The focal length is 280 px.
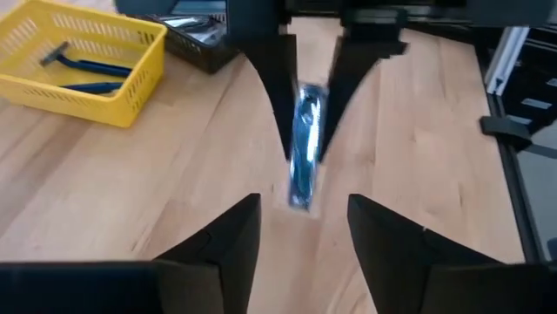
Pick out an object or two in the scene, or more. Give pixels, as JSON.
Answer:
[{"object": "clear wrapper", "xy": [304, 143]}]

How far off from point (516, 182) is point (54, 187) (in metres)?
0.464

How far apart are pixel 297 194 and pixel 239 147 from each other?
0.137 metres

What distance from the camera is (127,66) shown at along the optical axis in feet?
1.074

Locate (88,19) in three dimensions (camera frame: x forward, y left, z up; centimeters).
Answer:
(30.1, 20.8, 15.1)

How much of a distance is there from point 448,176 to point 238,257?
298mm

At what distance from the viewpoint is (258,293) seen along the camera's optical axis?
0.726 ft

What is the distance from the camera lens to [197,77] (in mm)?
337

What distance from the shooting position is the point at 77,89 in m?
0.288

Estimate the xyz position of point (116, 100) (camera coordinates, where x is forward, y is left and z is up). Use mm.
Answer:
(239, 141, 50)

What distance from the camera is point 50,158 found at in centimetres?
26.2

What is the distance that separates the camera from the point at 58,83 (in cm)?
30.5

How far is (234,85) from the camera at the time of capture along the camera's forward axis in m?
0.337

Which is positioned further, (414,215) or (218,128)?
(218,128)

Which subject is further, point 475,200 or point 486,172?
point 486,172

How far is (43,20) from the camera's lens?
0.303 metres

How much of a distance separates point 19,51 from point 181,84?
161mm

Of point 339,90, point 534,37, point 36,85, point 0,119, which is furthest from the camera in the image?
point 534,37
